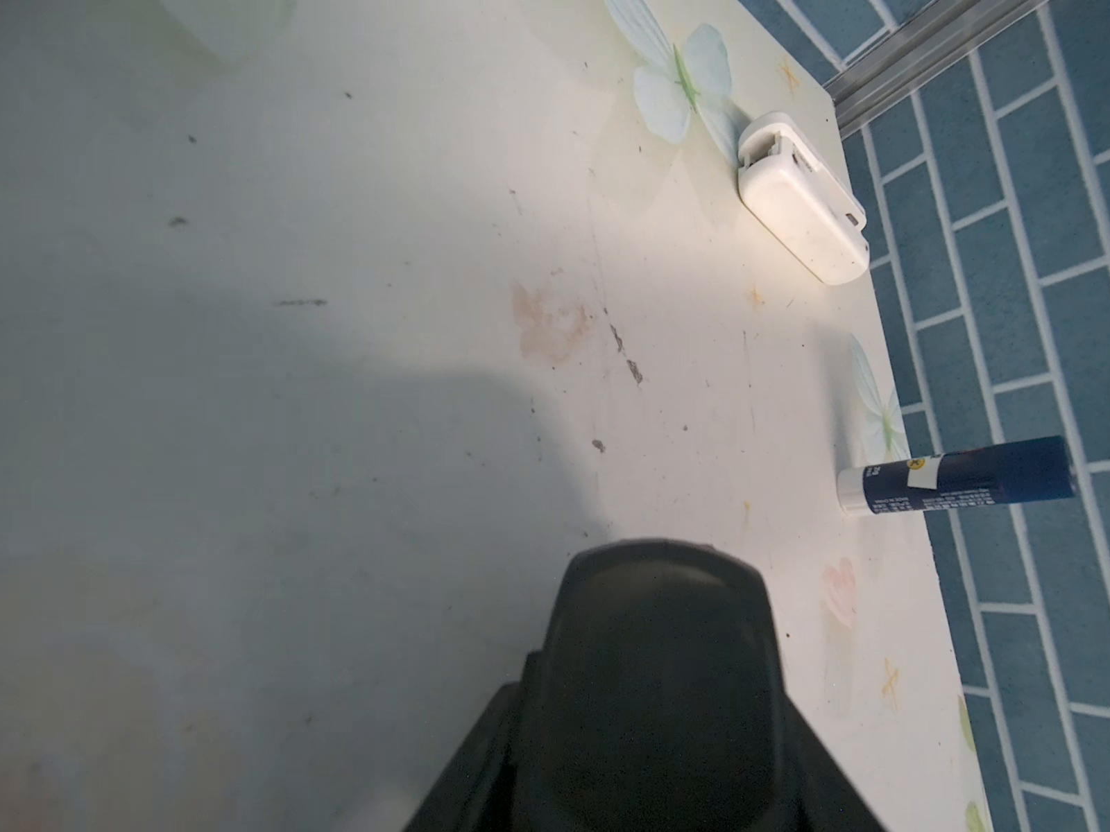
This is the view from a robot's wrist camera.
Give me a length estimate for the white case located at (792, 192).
10.7 centimetres
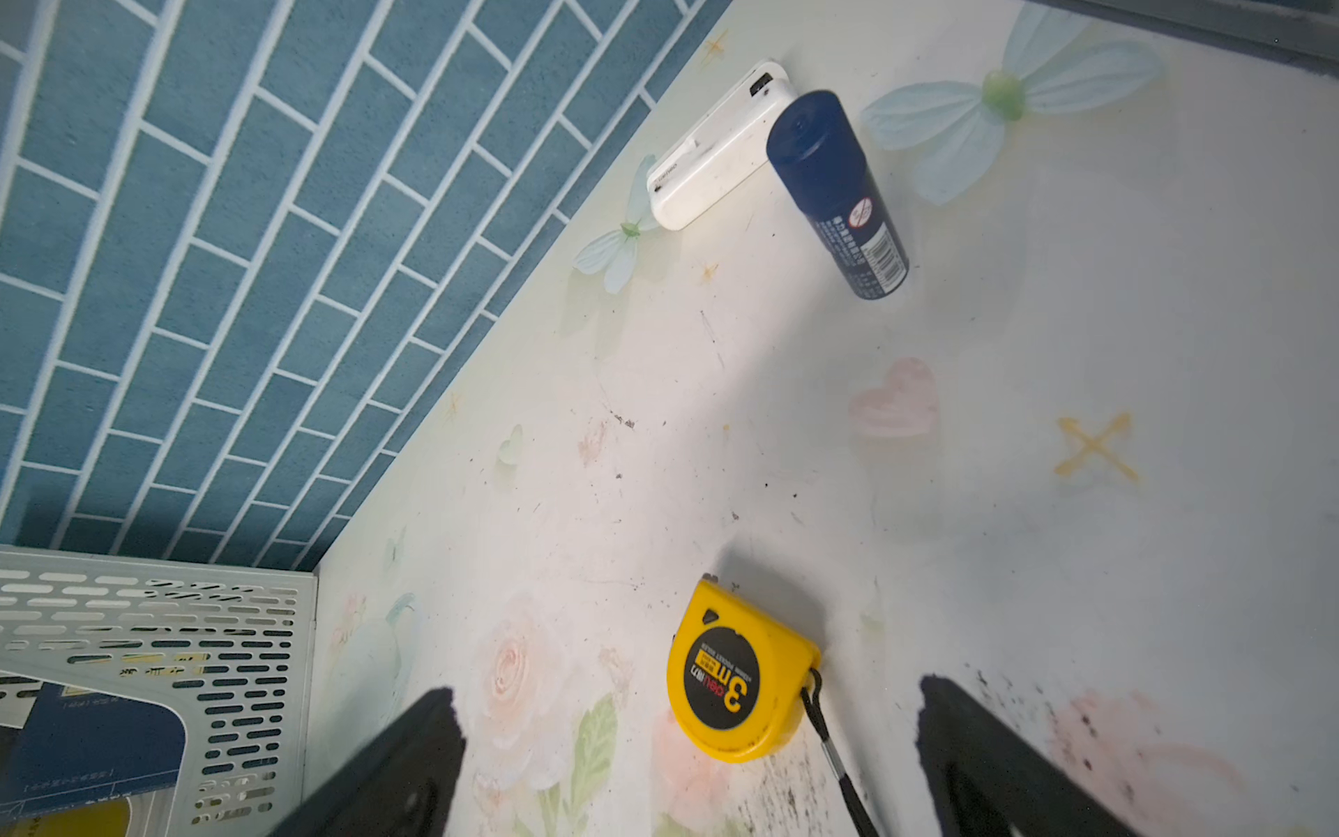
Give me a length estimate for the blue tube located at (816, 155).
8.4 centimetres
